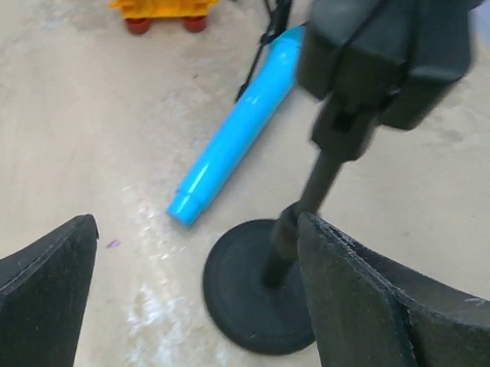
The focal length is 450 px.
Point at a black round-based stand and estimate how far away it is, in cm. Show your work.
Location: (258, 313)
Edges: (239, 225), (267, 354)
Span in the image = √((267 - 239)² + (354 - 225)²) = 132 px
True span ≈ 10.2 cm
Distance from the camera = focal length · true span / span in the image = 450 · 10.2 / 132 = 34.8 cm
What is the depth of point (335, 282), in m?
0.115
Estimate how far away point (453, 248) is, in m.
0.382
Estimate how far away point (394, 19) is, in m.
0.101
